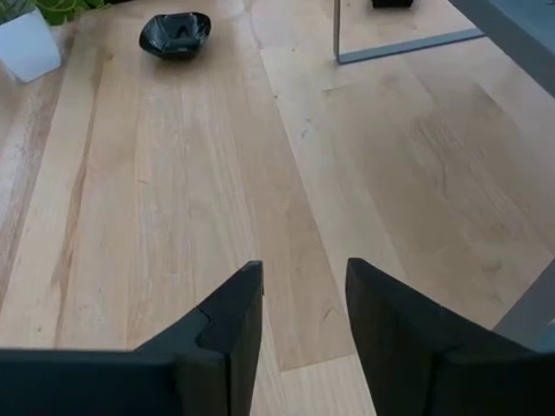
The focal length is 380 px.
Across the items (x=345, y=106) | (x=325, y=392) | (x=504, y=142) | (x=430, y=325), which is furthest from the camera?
(x=345, y=106)

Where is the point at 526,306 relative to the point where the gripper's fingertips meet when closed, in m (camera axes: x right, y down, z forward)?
(0.110, 0.027, 0.068)

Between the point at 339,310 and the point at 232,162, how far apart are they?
158 millimetres

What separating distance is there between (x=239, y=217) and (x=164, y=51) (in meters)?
0.245

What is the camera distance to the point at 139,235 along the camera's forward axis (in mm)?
287

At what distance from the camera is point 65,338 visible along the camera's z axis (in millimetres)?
241

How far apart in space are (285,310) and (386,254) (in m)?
0.079

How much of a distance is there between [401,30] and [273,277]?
0.335 metres

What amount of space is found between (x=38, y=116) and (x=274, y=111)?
260 millimetres

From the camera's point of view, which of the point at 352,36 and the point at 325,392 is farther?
the point at 352,36

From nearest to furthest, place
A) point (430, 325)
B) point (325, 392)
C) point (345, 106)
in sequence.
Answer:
point (430, 325) → point (325, 392) → point (345, 106)

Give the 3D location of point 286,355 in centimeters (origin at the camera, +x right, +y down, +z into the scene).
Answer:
(0.5, 8.8, 22.3)

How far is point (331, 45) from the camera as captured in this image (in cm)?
42.3

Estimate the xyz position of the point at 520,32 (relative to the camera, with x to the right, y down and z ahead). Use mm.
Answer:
(89, -64, 139)

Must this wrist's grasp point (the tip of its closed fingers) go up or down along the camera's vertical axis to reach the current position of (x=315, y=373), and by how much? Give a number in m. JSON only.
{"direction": "down", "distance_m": 0.076}

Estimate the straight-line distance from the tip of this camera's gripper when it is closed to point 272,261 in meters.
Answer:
0.154

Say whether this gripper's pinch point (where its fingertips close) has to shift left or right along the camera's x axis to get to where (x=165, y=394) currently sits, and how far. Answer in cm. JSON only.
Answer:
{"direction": "left", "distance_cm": 1.7}

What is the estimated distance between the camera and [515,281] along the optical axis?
0.780 ft

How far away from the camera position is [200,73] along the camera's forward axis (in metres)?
0.416

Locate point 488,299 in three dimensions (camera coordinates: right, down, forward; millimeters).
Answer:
(129, 56, 232)

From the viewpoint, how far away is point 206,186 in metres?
0.312

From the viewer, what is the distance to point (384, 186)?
0.294 meters

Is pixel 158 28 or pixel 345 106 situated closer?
pixel 345 106

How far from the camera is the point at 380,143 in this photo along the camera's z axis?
322 millimetres

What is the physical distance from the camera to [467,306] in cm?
23.1

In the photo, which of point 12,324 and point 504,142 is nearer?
point 12,324

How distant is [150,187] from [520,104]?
331 millimetres
